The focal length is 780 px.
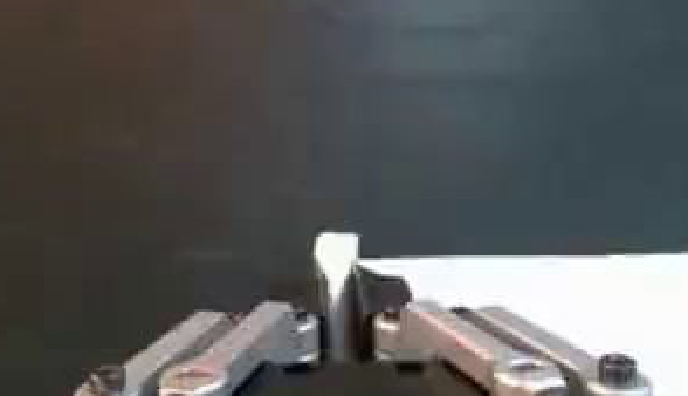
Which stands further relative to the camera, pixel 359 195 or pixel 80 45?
pixel 80 45

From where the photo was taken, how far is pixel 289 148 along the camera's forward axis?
0.934 ft

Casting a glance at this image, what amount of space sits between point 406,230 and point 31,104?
154 millimetres

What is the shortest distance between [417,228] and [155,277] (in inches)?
3.39

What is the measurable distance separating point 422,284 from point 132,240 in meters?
0.093

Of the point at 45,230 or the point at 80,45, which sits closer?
the point at 45,230

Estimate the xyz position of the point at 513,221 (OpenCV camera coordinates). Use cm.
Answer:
(5.7, 0.7, 26.5)

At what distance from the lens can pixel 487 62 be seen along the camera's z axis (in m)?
0.331

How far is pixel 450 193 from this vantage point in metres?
0.272

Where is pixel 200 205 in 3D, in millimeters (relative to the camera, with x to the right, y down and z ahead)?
(-49, 2, 262)

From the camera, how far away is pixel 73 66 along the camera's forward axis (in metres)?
0.313

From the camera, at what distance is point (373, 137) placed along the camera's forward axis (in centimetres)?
29.2

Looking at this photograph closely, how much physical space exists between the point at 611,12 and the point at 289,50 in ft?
0.518

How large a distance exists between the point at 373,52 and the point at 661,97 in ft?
0.394

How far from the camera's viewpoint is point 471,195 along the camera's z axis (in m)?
0.273

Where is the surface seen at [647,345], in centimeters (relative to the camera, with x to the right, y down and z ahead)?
(8.7, 4.2, 23.3)

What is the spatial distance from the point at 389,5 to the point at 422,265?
0.521ft

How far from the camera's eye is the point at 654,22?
36.3cm

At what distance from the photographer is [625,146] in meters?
0.297

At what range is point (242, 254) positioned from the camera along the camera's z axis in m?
0.248
